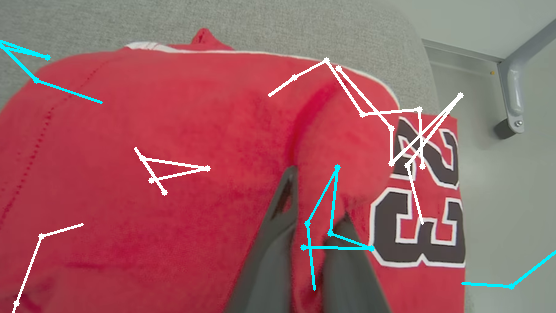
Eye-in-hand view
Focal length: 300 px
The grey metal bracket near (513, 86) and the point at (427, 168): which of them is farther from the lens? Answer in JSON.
{"value": "grey metal bracket near (513, 86)"}
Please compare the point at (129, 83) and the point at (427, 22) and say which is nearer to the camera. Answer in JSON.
{"value": "point at (129, 83)"}
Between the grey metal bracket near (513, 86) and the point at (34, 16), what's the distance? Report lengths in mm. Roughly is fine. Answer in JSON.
{"value_mm": 945}
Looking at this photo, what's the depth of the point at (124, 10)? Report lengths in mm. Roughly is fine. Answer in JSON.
{"value_mm": 225}
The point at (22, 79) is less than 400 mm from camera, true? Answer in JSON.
{"value": true}
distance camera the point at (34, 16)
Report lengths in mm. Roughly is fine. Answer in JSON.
{"value_mm": 209}
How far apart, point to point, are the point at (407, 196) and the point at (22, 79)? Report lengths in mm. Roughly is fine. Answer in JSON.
{"value_mm": 244}
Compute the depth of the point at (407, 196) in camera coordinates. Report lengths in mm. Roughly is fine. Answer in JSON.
{"value_mm": 170}
